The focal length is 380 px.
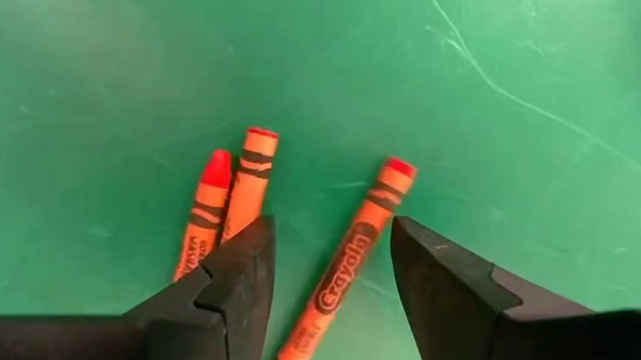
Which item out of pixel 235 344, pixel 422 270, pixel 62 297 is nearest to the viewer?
pixel 235 344

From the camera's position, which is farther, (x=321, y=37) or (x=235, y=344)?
(x=321, y=37)

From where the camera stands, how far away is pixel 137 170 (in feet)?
0.350

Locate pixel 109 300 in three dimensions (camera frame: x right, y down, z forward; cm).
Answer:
(-6.2, 3.6, 11.0)

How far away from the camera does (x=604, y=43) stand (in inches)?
4.77

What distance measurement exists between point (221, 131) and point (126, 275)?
0.051 metres

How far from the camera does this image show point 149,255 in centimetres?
11.0

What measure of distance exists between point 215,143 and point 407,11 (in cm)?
6.8

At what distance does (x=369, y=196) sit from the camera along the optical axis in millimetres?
114

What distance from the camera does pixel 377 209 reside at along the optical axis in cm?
11.2

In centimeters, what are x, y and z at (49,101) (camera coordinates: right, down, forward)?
(-7.5, -2.2, 10.1)

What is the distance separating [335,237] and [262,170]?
0.031 m

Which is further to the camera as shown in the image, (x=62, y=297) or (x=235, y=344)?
(x=62, y=297)

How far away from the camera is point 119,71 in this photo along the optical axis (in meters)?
0.103

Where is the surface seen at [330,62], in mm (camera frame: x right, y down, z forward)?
(3, -34, 110)

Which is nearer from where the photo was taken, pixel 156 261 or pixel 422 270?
pixel 422 270

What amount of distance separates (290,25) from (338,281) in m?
0.075

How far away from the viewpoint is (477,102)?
0.386 feet

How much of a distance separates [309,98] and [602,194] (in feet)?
0.333

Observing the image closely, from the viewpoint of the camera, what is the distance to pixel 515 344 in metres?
0.058

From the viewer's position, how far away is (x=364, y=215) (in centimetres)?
11.2

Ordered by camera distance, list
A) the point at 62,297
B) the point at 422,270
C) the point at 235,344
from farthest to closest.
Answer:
the point at 62,297 → the point at 422,270 → the point at 235,344

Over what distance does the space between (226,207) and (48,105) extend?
0.057 meters
